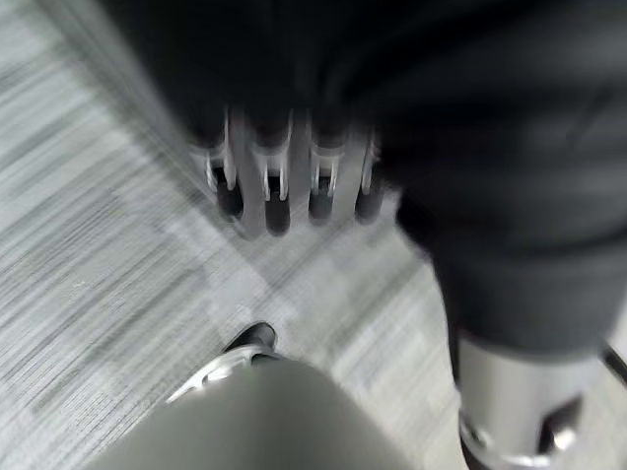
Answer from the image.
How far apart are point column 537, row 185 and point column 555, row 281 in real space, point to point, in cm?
3.7
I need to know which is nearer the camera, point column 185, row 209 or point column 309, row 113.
point column 309, row 113
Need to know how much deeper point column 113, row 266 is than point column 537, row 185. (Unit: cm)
44.3
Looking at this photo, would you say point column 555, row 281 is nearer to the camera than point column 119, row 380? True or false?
True
